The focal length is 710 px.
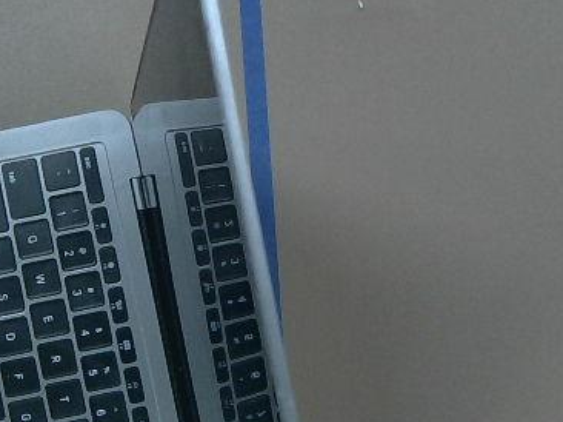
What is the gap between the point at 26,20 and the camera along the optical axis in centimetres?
34.8

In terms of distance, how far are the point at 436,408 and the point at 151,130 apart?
0.637 feet

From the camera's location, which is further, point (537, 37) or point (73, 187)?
point (537, 37)

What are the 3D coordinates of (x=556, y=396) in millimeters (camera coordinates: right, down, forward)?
(134, 91, 355)

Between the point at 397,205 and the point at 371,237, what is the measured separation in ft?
0.07

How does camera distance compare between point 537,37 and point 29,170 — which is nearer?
point 29,170

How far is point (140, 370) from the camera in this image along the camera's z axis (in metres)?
0.34

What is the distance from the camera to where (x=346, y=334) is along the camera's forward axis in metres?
0.35

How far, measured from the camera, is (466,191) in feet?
1.17

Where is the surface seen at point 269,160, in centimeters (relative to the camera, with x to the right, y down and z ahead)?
(-0.6, -2.5, 35.0)

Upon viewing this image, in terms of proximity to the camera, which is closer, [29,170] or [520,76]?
[29,170]

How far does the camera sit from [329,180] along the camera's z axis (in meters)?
0.35

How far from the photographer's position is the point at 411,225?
354mm

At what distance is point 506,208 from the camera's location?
355 millimetres

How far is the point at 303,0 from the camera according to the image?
1.162 feet

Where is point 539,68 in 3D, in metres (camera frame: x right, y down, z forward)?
(0.126, -0.069, 0.356)

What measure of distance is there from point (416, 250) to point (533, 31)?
12.1 cm

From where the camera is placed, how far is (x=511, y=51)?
0.36 m

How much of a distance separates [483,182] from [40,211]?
214mm

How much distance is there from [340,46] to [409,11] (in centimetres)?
3.8

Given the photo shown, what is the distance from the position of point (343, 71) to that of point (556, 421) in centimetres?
20.0
